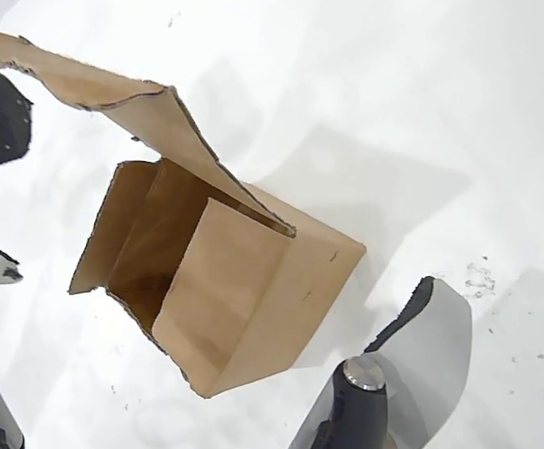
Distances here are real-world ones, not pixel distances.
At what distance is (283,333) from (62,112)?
1.115ft

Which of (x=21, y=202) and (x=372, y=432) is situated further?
(x=21, y=202)

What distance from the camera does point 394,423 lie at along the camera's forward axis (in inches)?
3.36

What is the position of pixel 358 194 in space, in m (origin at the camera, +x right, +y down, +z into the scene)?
(0.041, -0.015, 0.211)

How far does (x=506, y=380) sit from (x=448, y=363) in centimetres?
9.5

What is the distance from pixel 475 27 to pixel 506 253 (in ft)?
0.327

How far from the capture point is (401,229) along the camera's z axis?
0.651ft

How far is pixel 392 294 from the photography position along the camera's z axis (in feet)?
0.645

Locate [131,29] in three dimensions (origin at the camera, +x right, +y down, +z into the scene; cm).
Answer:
(-12.4, -17.0, 32.5)

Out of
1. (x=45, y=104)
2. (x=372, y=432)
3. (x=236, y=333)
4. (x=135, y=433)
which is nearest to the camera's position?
(x=372, y=432)

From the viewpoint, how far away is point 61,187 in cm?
35.6

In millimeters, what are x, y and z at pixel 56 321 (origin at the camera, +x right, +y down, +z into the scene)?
(-217, 97, 340)

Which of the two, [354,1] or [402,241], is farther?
[354,1]

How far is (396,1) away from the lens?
213 millimetres

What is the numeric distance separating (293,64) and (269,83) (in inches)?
0.68

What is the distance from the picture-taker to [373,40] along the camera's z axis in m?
0.216

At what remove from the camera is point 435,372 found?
0.096 metres

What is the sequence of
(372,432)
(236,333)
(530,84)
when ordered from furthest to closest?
(530,84) > (236,333) > (372,432)

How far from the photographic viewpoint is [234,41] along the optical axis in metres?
0.264

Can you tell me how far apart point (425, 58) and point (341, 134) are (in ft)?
0.163

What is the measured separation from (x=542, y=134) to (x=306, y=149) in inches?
4.09

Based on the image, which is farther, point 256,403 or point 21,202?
point 21,202

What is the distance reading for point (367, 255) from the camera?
0.205 m
